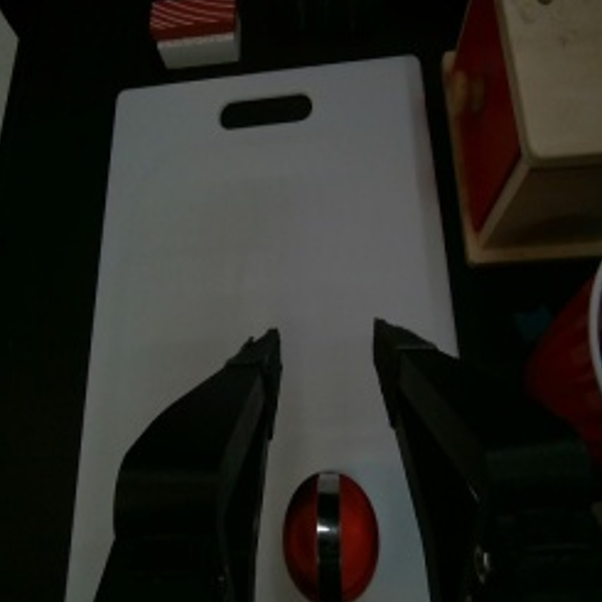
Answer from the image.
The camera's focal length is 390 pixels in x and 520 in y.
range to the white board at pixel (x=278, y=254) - 11.1 in
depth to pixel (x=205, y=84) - 12.7 in
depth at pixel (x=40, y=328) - 11.3 in
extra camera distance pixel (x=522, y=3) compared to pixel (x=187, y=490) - 5.2 in
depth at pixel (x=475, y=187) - 10.4 in
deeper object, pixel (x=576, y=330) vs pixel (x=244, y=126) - pixel (x=244, y=126)
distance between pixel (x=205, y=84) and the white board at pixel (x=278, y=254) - 5.3 in
